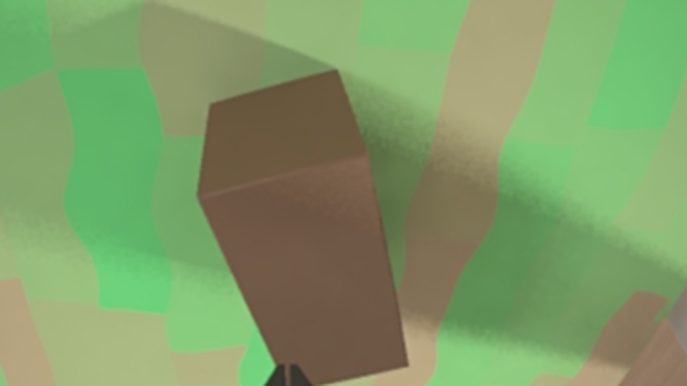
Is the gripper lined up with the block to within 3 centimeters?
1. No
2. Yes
2
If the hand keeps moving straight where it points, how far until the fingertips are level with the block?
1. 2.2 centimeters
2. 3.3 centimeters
2
